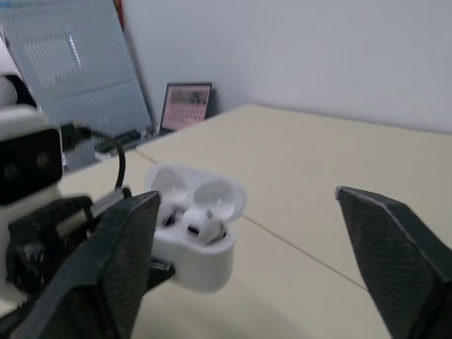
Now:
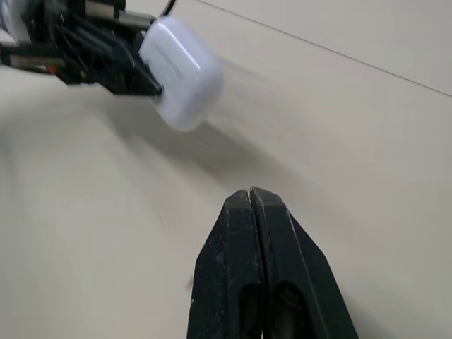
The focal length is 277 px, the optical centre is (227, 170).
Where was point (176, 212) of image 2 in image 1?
out of view
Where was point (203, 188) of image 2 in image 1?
out of view
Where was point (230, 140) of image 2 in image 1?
out of view
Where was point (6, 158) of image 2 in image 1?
out of view
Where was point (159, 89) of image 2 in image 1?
moved
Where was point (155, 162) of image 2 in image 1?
out of view
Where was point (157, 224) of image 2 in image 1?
out of view
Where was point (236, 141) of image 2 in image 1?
out of view
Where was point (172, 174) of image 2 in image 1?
out of view
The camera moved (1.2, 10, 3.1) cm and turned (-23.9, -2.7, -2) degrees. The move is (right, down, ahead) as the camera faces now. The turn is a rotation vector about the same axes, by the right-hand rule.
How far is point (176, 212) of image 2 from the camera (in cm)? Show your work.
In image 1: out of view, so can't triangulate
Depth ~ 17.2 cm
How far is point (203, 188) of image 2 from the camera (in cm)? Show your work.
In image 1: out of view, so can't triangulate
Depth ~ 18.1 cm
